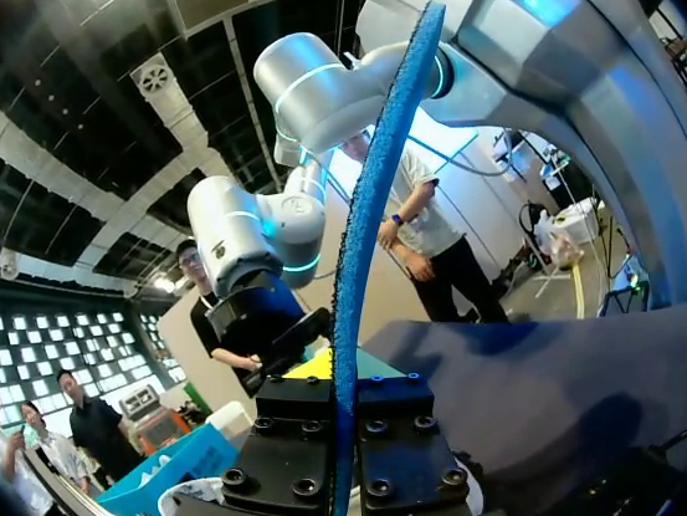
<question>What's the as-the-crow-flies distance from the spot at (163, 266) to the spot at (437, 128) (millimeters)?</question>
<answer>About 7587 millimeters apart.</answer>
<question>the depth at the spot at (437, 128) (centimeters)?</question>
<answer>I'd say 161.5 centimeters.</answer>
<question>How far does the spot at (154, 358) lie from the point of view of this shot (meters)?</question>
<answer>Somewhere near 5.336 meters.</answer>
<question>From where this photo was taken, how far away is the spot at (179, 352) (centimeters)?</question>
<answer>Maybe 217.9 centimeters.</answer>
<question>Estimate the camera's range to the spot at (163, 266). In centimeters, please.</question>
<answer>It's 628.8 centimeters away.</answer>
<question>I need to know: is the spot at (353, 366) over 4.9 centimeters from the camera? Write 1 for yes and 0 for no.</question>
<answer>1</answer>
